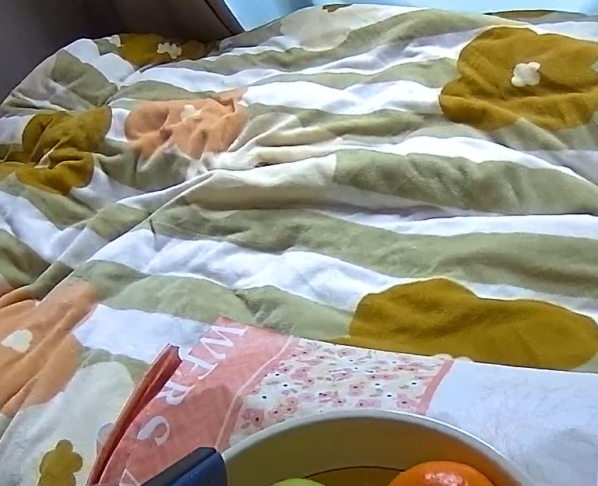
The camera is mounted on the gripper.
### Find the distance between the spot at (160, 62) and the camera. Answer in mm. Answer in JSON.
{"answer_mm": 1330}

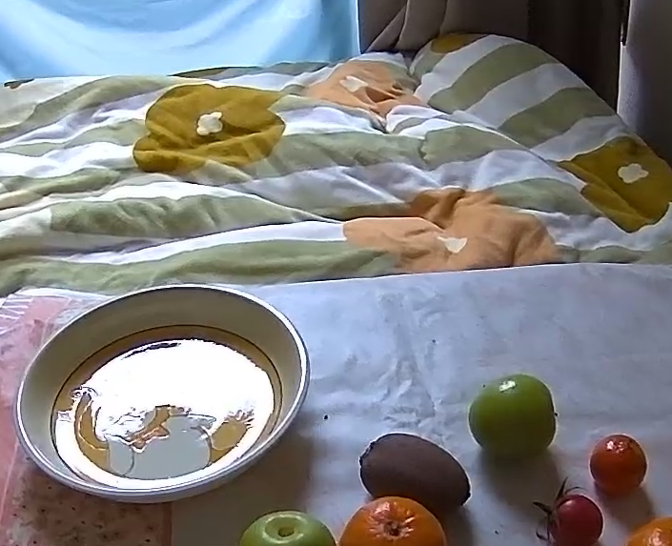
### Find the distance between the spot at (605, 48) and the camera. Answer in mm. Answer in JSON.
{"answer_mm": 1540}

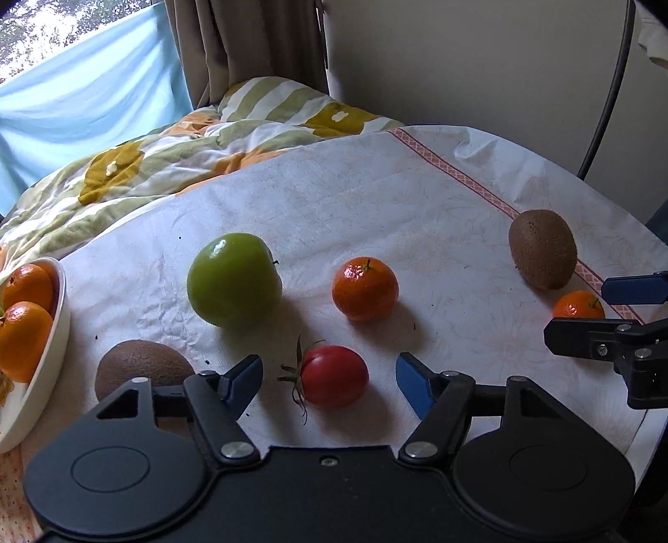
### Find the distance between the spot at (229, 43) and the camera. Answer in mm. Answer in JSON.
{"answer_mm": 823}

